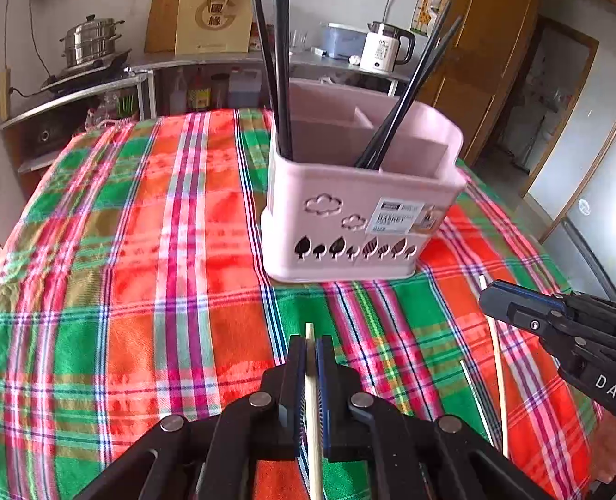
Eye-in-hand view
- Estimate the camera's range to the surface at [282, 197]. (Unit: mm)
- 182 mm.
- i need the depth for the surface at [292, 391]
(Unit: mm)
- 79 mm.
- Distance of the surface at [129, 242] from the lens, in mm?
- 229 mm.
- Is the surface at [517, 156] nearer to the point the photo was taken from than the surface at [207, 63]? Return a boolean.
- False
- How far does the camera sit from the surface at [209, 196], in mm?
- 289 mm.
